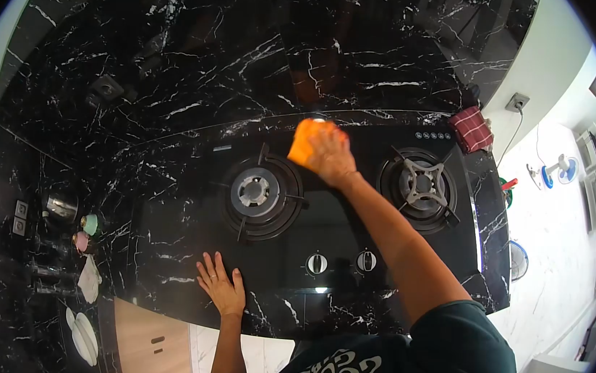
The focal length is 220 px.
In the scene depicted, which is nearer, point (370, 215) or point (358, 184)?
point (370, 215)

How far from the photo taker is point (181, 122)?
0.69 m

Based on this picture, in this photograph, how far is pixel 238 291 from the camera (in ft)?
1.51

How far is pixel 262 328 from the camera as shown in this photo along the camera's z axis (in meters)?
0.44

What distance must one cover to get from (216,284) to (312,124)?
18.70 inches

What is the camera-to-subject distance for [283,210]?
529 mm

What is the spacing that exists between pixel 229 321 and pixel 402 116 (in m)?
0.70

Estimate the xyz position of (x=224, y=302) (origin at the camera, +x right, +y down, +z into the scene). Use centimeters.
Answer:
(-16.8, 26.4, 44.0)

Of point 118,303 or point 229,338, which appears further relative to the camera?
point 118,303

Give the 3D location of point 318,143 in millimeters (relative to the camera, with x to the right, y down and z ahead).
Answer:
(53, -107, 551)

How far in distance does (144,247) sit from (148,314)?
594mm

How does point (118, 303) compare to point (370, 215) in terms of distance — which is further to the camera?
point (118, 303)

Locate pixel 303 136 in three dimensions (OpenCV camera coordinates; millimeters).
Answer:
(14, -129, 566)

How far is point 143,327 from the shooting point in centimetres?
75.4

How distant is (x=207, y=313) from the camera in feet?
1.57

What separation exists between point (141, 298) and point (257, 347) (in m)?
0.97

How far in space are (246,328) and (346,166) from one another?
0.45 m

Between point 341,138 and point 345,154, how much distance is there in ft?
0.17

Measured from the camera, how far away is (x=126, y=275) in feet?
1.77

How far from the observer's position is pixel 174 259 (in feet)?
1.76

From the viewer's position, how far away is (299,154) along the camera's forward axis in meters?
0.54
